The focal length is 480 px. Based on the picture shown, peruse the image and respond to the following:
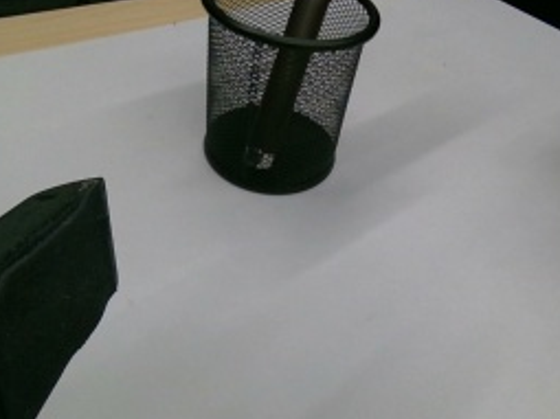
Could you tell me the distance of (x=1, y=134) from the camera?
0.29 m

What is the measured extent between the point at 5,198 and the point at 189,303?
0.12m

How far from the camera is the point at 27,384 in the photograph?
6.9cm

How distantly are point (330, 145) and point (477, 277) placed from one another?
11.0 centimetres

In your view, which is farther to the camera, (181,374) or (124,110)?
(124,110)

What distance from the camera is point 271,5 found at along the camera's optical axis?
0.28 metres

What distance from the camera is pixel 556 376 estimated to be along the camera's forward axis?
0.22 meters

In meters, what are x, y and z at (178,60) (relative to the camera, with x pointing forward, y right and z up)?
(0.369, -0.077, 0.115)

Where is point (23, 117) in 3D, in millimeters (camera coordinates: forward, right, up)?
(301, -157, 57)

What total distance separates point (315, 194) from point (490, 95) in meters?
0.21

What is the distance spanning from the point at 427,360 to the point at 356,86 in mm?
231

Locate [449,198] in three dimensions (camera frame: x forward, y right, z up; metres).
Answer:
(0.297, 0.108, 0.007)

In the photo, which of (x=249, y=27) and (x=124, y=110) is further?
(x=124, y=110)

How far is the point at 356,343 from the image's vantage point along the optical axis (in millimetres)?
220

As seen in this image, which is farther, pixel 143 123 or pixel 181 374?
pixel 143 123

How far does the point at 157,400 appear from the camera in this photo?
19.3 cm

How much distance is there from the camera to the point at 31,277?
2.73 inches

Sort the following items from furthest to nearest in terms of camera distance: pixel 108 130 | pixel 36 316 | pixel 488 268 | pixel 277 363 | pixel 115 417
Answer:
pixel 108 130
pixel 488 268
pixel 277 363
pixel 115 417
pixel 36 316

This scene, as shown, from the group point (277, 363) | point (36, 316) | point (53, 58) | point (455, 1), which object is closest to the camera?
point (36, 316)

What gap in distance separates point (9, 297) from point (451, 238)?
0.25 m

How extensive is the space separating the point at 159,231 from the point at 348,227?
10.2 centimetres

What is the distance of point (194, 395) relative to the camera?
0.642 ft

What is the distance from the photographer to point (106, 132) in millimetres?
300
